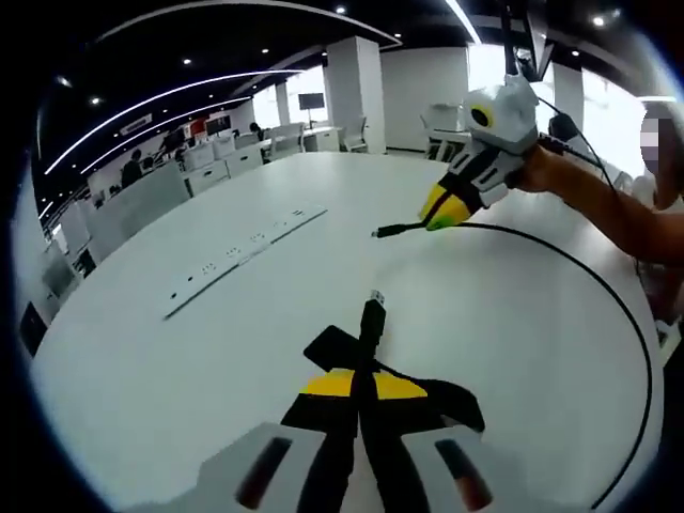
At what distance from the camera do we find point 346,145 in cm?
301.0

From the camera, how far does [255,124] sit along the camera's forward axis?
366.3 cm

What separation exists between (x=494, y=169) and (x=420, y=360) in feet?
0.639

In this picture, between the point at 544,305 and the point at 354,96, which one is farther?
the point at 354,96

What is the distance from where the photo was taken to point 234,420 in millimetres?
114

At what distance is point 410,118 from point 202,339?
5.131 metres

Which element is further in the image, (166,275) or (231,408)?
(166,275)

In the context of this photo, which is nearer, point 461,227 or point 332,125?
point 461,227

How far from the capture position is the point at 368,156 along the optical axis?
69.7 cm

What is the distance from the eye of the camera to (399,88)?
3690mm

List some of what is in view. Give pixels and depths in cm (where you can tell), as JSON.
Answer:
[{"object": "black charging cable", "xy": [646, 354]}, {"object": "USB plug", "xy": [372, 317], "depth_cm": 14.8}, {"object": "white table", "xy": [214, 363], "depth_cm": 15.1}, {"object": "black Velcro strap", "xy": [335, 347], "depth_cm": 16.1}, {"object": "long white power strip", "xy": [246, 248], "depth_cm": 29.1}]

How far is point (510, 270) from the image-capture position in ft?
0.690

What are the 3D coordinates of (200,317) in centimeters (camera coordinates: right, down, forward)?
(-16.8, 5.8, 19.3)

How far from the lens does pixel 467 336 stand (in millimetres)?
158

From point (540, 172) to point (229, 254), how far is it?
41.2 centimetres

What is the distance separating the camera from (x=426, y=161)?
1.992ft

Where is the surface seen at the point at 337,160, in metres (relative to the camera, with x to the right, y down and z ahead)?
(-0.067, -0.340, 0.687)

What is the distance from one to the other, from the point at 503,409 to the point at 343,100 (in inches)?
178.76
